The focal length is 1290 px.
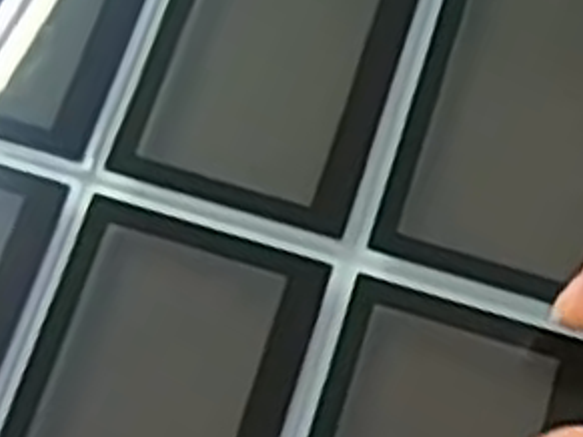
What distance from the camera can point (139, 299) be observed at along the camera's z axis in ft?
0.87

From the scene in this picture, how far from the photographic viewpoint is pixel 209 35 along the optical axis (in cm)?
28.5

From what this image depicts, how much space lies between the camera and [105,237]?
268mm

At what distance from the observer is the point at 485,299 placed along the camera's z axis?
0.863 feet

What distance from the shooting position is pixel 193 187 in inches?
10.66

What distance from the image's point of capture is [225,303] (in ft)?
0.86

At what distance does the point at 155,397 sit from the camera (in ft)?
0.85

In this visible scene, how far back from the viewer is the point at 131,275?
0.874ft

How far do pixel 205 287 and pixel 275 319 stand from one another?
0.02 metres

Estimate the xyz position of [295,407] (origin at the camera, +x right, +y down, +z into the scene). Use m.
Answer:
(0.001, 0.038, 0.260)

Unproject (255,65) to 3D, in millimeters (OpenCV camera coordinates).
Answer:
(-8, -34, 283)

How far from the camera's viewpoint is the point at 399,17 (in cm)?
29.0

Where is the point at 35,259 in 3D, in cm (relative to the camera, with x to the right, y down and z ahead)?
(-5.3, 0.8, 26.7)
